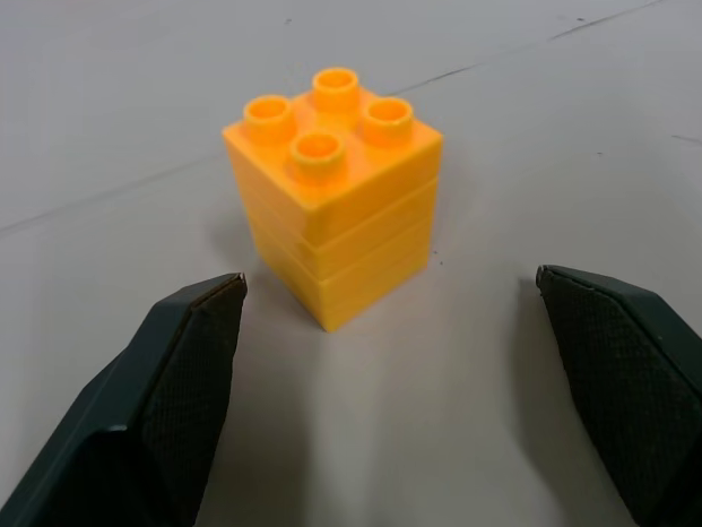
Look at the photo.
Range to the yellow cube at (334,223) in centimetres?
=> The depth is 8.2 centimetres.
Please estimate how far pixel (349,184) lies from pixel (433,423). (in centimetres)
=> Approximately 4.9 centimetres.
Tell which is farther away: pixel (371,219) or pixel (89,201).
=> The farther one is pixel (89,201).
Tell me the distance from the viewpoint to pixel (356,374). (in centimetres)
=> The depth is 9.6 centimetres.
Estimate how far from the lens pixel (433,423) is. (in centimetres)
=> About 8.8 centimetres.
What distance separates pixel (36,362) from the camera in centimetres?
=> 10.1 centimetres or so.
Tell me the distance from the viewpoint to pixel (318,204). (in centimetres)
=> Depth: 7.7 centimetres.
